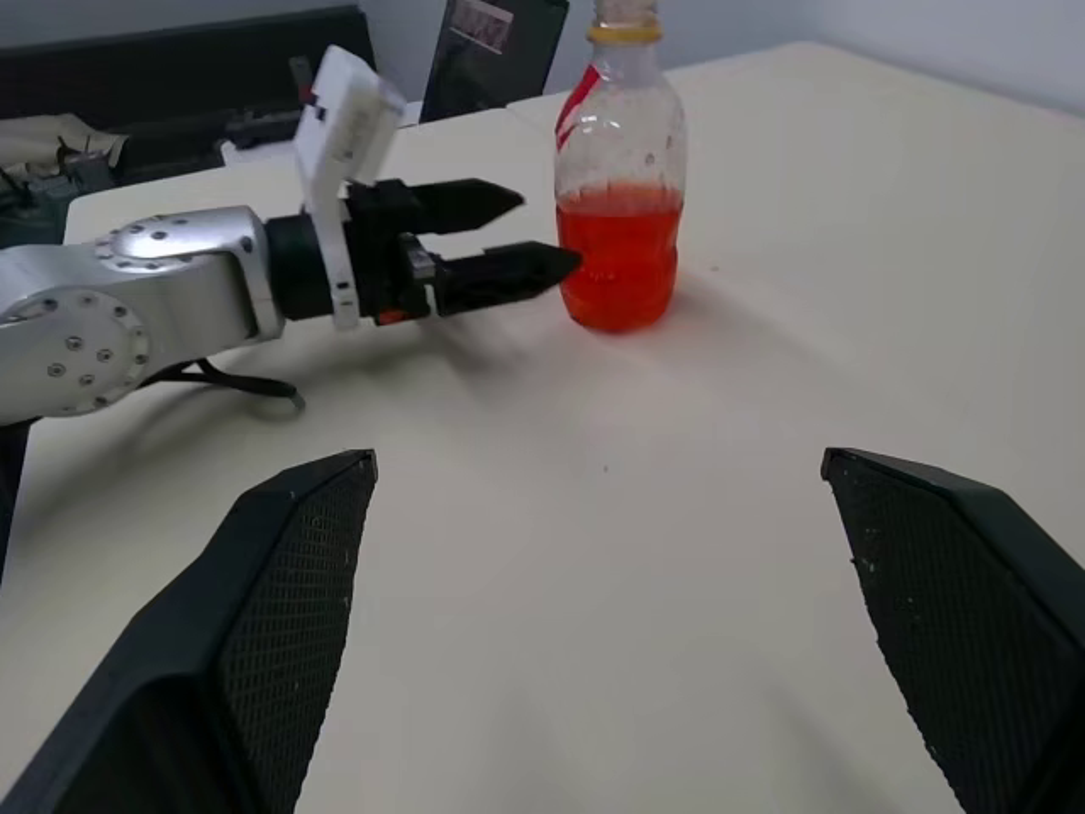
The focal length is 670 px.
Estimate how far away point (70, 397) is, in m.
0.259
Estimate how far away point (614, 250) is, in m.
0.318
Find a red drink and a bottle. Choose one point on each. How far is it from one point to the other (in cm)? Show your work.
Red drink: pixel (623, 224), depth ≈ 30.9 cm
Bottle: pixel (619, 177), depth ≈ 29.7 cm
Offset across the image ≈ 1.8 cm
Depth offset = 30.9 - 29.7 = 1.2 cm
Distance = sqrt(offset across the image^2 + depth offset^2) = sqrt(1.8^2 + 1.2^2) = 2.2 cm
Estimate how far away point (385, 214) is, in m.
0.292
